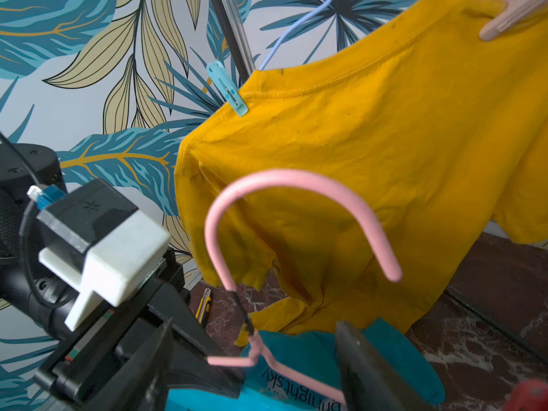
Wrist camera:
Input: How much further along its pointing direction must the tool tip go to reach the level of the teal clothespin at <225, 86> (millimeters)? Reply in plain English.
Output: Looking down the gripper's axis, the fingertips are behind the teal clothespin at <225, 86> by 194 millimeters.
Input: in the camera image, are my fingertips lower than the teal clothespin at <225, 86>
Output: Yes.
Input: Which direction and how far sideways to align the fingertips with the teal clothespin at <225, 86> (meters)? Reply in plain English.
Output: To be in line with the teal clothespin at <225, 86>, the fingertips should slide 0.030 meters to the left.
